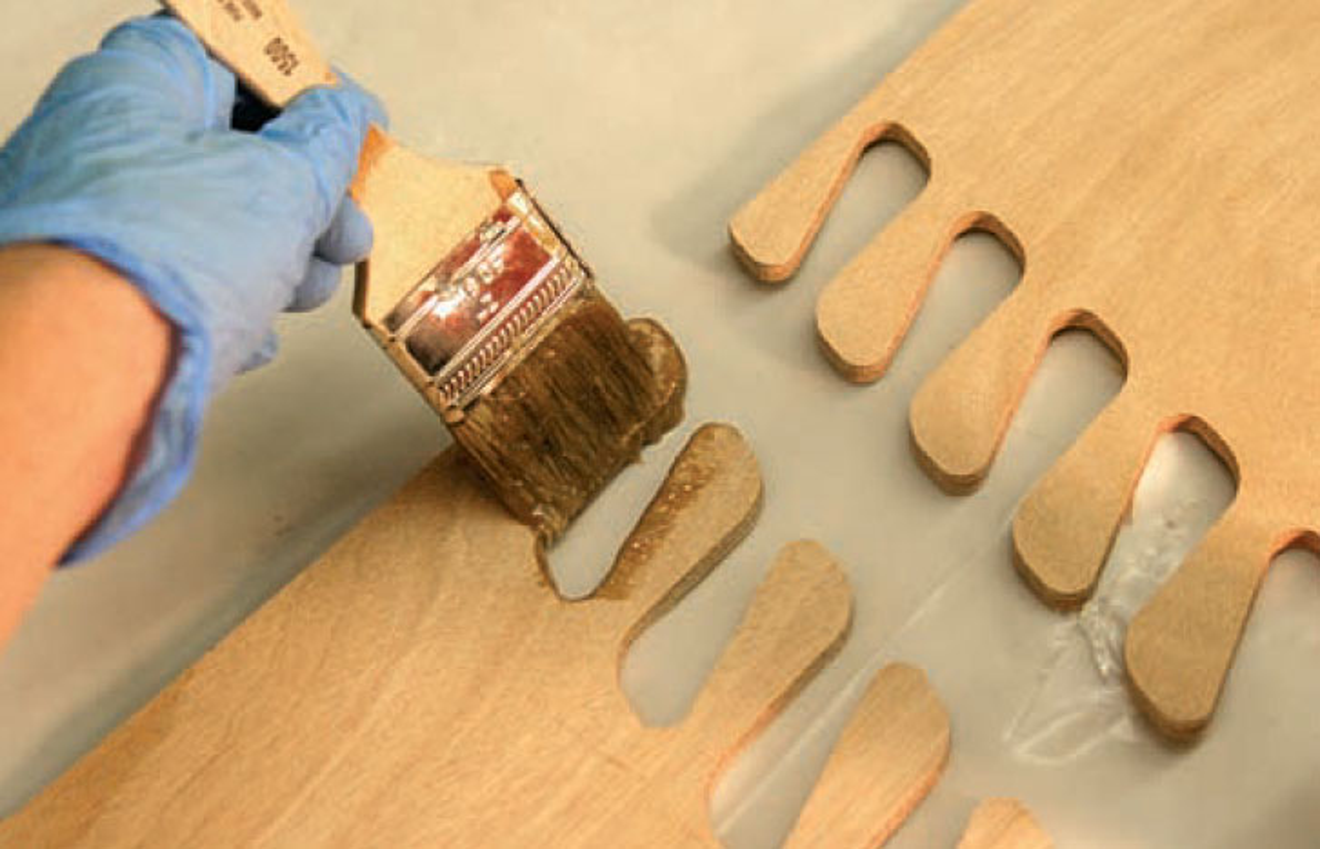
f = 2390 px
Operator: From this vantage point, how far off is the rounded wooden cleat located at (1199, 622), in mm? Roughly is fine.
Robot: ~773 millimetres
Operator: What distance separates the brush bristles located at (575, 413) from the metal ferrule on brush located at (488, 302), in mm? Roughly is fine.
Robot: ~59 millimetres
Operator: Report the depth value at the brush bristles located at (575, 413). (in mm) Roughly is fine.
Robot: ~815 millimetres
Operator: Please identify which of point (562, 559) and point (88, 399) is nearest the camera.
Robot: point (88, 399)
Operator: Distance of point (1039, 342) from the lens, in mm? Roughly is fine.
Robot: ~831 millimetres
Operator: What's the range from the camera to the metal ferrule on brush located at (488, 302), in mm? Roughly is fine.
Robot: ~777 millimetres
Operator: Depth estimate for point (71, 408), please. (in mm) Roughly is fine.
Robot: ~641 millimetres
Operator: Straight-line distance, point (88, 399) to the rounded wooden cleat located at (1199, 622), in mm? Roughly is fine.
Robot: ~360 millimetres
